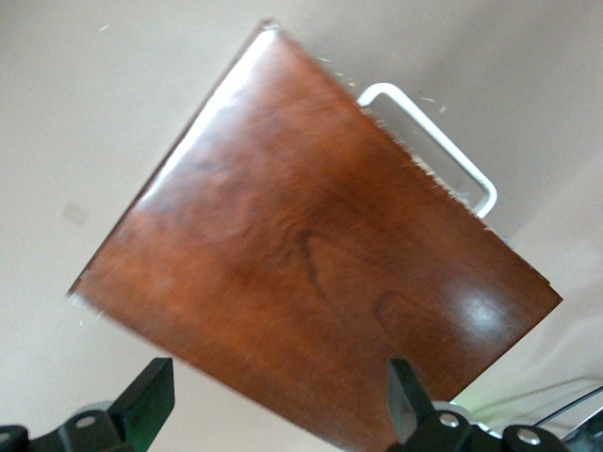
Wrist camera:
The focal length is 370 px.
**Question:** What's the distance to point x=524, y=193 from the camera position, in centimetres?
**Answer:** roughly 51.5 centimetres

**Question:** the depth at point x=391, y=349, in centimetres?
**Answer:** roughly 32.9 centimetres

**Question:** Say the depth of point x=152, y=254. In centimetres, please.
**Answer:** roughly 28.1 centimetres

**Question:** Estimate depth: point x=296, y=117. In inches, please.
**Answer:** roughly 10.1 inches

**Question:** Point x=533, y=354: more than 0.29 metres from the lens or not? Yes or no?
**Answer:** yes

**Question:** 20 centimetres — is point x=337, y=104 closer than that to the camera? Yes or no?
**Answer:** no

